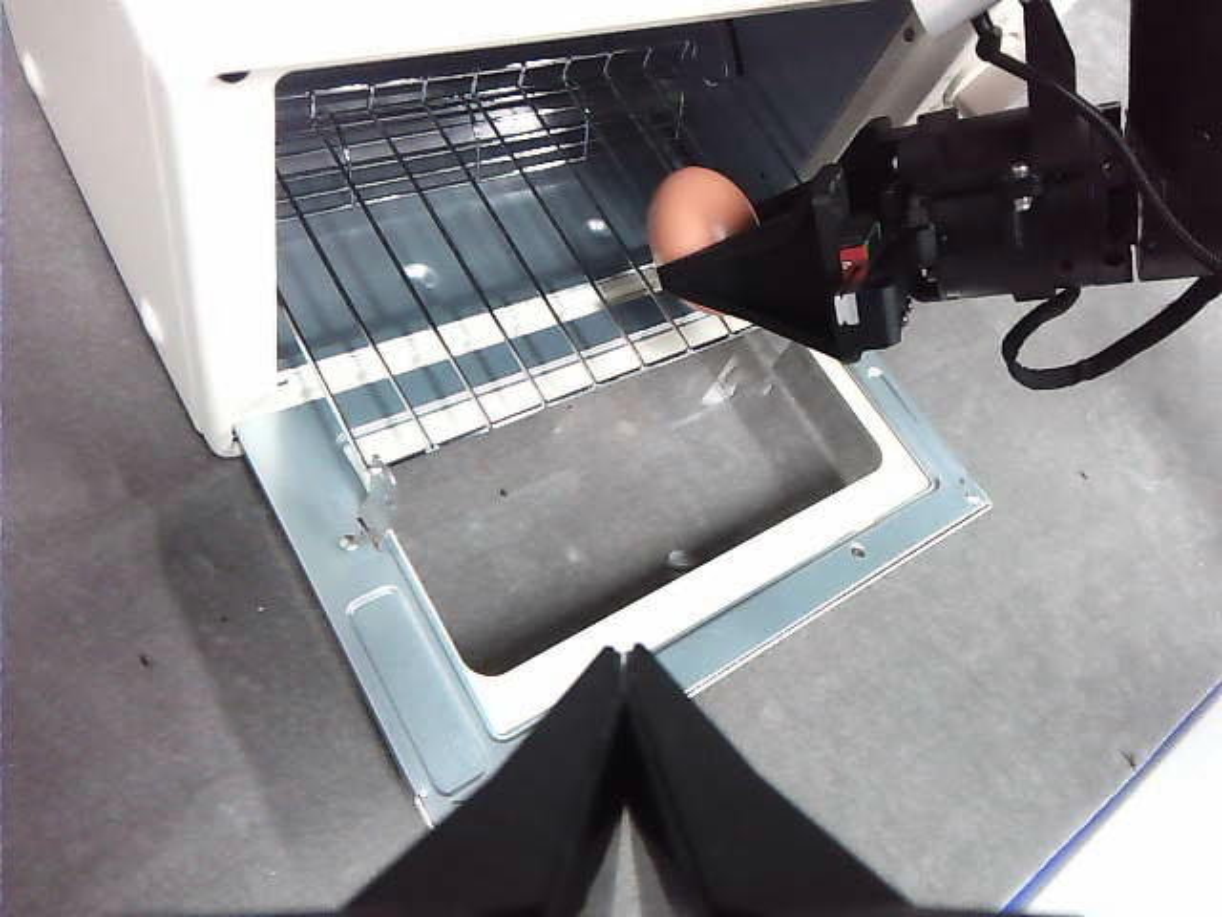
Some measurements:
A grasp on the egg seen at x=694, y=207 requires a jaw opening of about 1.6 in.
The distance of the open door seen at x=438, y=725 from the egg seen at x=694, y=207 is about 8.7 in.
